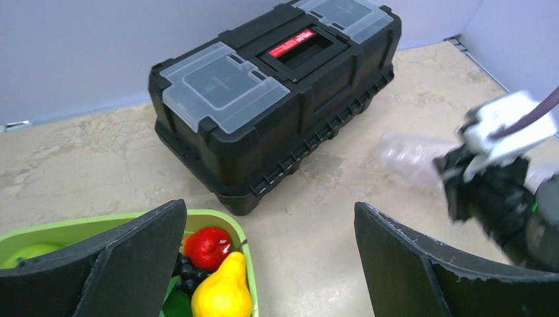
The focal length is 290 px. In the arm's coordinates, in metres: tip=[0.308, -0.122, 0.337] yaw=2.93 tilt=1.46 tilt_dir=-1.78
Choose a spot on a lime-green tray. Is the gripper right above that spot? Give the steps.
Lime-green tray: at (60, 234)
Spot straight below the gripper: (267, 306)
Error right in the picture: about -0.289 m
Error up in the picture: about 0.075 m
Picture right, in the arm's axes = (cos(yaw), sin(yaw)) = (cos(2.93), sin(2.93)) = (-0.978, 0.210)
Picture up, in the arm's axes = (-sin(yaw), cos(yaw)) = (-0.210, -0.978)
Move = error right * picture right + error up * picture up = -0.289 * (-0.978, 0.210) + 0.075 * (-0.210, -0.978) = (0.267, -0.134) m
Target = tip + move = (0.308, -0.122) + (0.267, -0.134) = (0.575, -0.256) m
Distance to move = sqrt(0.267^2 + (-0.134)^2) = 0.299 m
Lined up (within 0.02 m)? 0.299 >= 0.02, so no
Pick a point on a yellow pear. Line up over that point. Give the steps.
Yellow pear: at (222, 300)
Spot straight below the gripper: (267, 306)
Error right in the picture: about -0.049 m
Error up in the picture: about -0.011 m, ignoring height (the point only appears above the landing spot because of the viewpoint)
Picture right, in the arm's axes = (cos(yaw), sin(yaw)) = (cos(2.93), sin(2.93)) = (-0.978, 0.210)
Picture up, in the arm's axes = (-sin(yaw), cos(yaw)) = (-0.210, -0.978)
Move = error right * picture right + error up * picture up = -0.049 * (-0.978, 0.210) + (-0.011) * (-0.210, -0.978) = (0.050, 0.000) m
Target = tip + move = (0.308, -0.122) + (0.050, 0.000) = (0.358, -0.122) m
Distance to move = sqrt(0.050^2 + 0.000^2) = 0.050 m
Lined up to begin with (within 0.02 m)? 0.050 >= 0.02, so no
